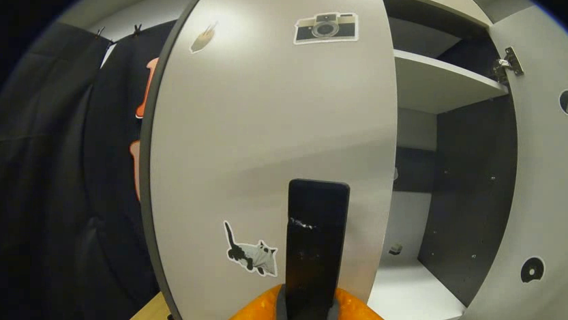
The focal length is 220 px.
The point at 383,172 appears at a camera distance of 0.119 m.
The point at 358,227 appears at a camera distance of 0.121 m.
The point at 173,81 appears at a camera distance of 0.157 m.
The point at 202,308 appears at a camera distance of 0.153 m.
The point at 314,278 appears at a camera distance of 0.106 m.
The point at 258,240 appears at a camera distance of 0.136 m.
